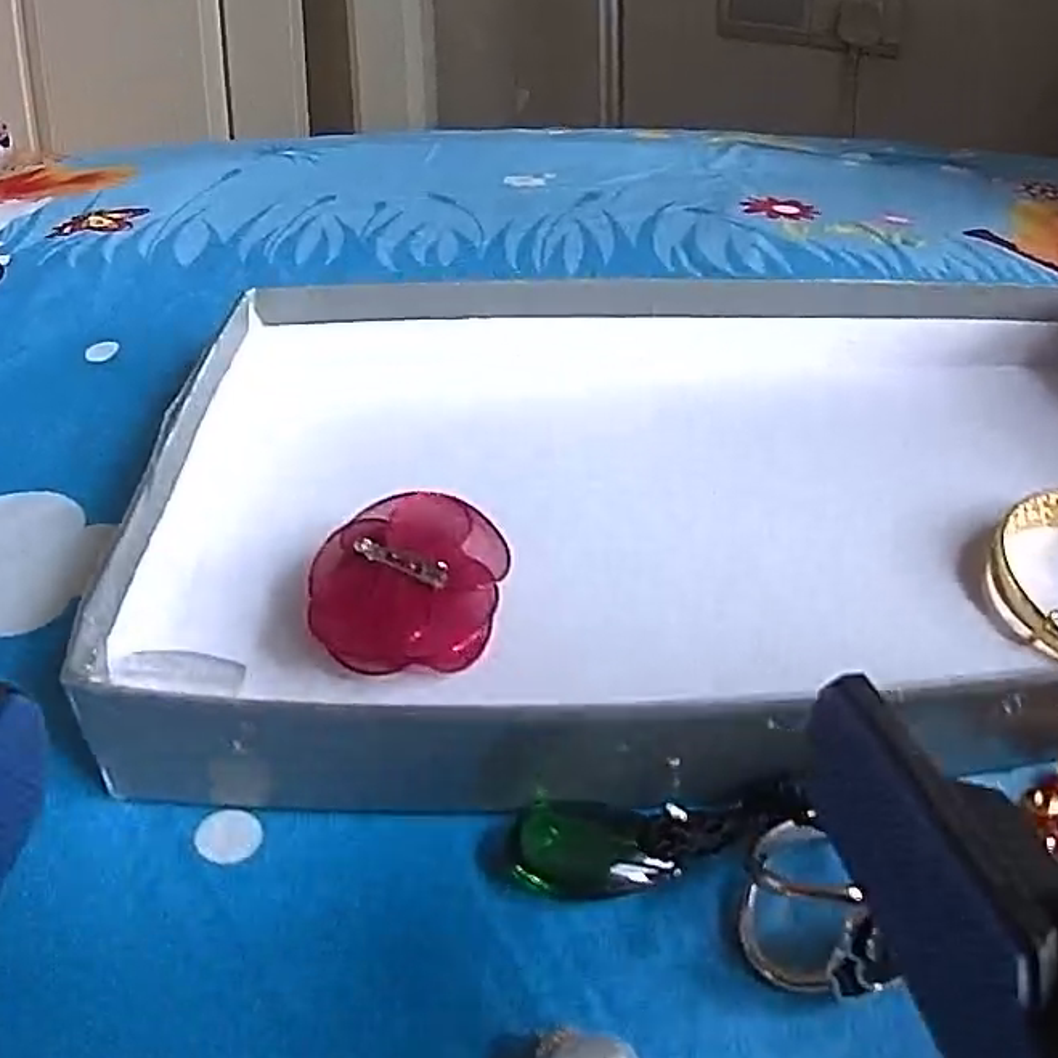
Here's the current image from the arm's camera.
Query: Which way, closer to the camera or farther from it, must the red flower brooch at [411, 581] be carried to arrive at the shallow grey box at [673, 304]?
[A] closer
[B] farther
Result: [B] farther
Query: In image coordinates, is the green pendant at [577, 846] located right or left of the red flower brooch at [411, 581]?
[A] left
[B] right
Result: [B] right
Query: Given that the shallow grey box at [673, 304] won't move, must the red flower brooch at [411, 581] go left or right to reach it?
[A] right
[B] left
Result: [A] right
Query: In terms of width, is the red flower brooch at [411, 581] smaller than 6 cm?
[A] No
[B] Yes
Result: [B] Yes
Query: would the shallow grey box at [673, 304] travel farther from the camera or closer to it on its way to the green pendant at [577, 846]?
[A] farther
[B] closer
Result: [B] closer
